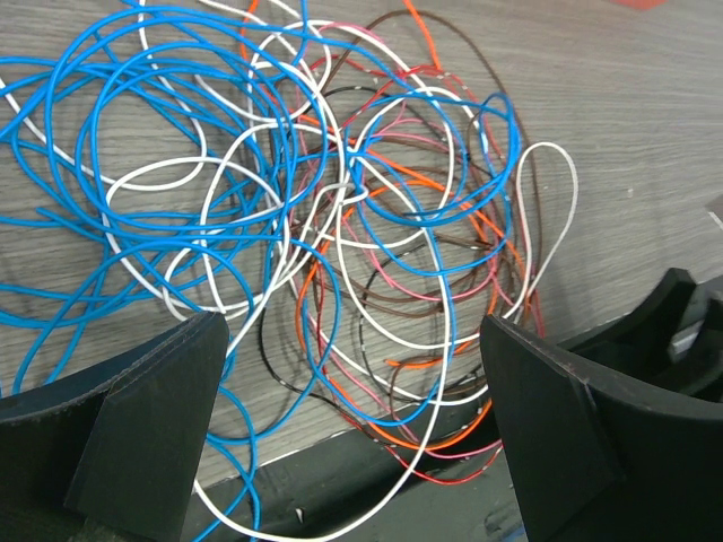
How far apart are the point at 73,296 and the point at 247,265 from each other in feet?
0.226

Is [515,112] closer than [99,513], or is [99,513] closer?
[99,513]

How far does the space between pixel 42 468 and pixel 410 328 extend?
187 mm

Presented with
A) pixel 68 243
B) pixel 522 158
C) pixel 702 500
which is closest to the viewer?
pixel 702 500

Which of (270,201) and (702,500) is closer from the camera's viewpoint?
(702,500)

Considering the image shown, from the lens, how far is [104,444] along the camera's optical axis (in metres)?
0.078

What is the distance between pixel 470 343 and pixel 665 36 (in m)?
0.367

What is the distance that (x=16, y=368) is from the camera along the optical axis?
0.485 feet

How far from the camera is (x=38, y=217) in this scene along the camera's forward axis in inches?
6.05

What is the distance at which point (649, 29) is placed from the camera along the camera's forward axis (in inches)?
15.24

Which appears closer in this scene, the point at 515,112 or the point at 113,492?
the point at 113,492

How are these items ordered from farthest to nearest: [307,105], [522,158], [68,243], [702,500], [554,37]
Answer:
[554,37]
[522,158]
[307,105]
[68,243]
[702,500]

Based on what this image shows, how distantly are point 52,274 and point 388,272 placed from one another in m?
0.143

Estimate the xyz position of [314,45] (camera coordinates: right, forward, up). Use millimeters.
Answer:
(-23, 213, 110)

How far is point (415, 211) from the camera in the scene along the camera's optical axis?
0.227 meters

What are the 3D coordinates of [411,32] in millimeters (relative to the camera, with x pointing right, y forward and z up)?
(28, 245, 135)

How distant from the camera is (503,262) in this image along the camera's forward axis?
27.4 centimetres

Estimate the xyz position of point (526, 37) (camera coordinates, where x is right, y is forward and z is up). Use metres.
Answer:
(0.112, 0.298, 0.160)

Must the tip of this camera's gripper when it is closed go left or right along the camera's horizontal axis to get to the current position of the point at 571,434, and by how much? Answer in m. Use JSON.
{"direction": "right", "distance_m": 0.045}

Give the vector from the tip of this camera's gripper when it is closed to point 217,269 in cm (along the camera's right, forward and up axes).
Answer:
(-5.3, 2.3, 2.0)

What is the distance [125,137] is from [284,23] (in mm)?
92

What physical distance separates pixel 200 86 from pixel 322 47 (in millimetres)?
65

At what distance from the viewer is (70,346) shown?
0.155m

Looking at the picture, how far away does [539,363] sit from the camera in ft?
0.335

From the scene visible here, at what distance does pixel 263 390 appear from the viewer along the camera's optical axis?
193 mm

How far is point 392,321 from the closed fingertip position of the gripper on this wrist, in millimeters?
83

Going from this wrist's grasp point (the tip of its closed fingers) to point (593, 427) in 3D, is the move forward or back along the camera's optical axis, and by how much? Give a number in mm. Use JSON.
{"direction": "back", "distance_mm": 70}
